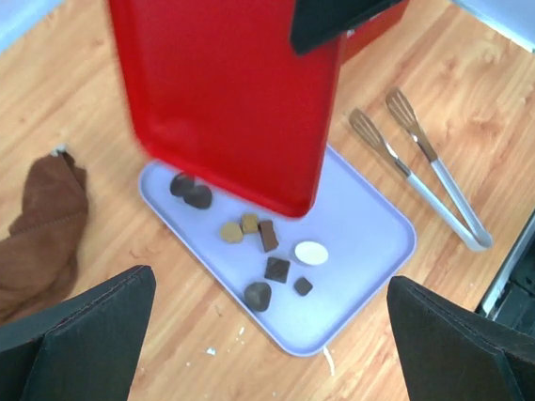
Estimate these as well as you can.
| required lateral move for the brown cloth at (10, 281) | Left |
| fingers closest to the tray at (365, 232) or the red lid at (232, 98) | The red lid |
| approach-axis distance from the fingertips to the brown cloth at (10, 281) | 0.155 meters |
